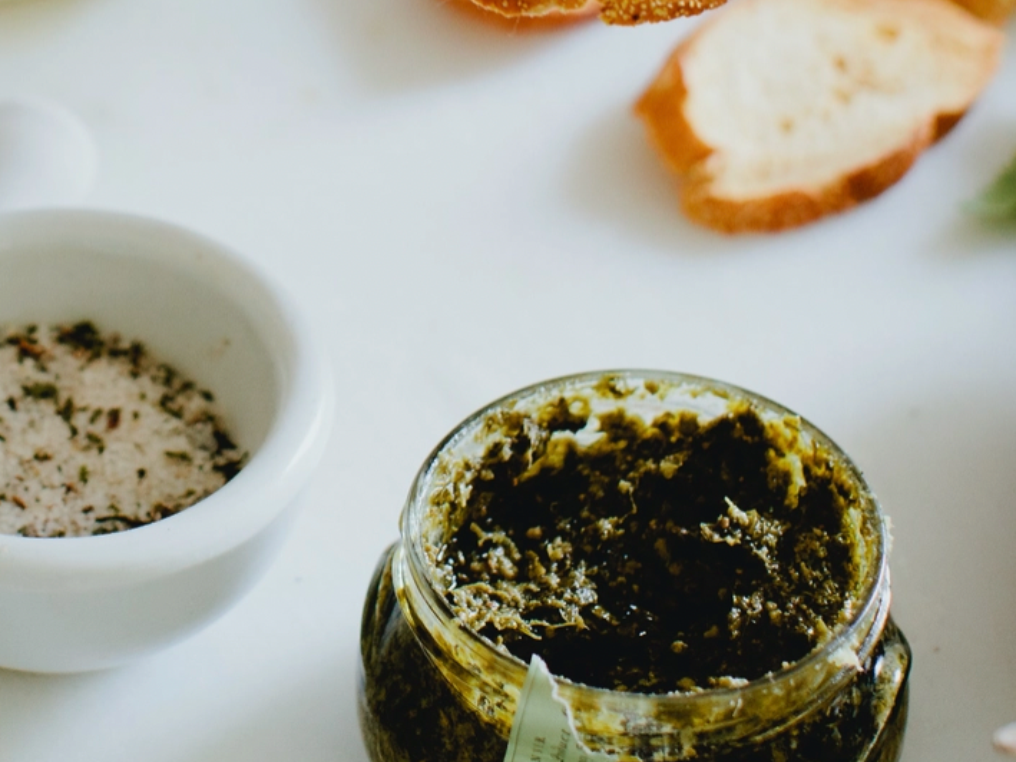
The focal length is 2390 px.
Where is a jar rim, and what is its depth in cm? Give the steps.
Pixel: (671, 703)
Opposite edges: (404, 512), (869, 656)
Size in the image = sqrt((869 - 404)^2 + (656 - 512)^2) = 487 px
Actual size ≈ 7.4 cm
Depth = focal length * actual size / size in the image = 2390 * 7.4 / 487 = 36.3 cm
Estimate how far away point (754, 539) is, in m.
0.390
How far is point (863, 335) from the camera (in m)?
0.496
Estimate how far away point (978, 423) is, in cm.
47.6
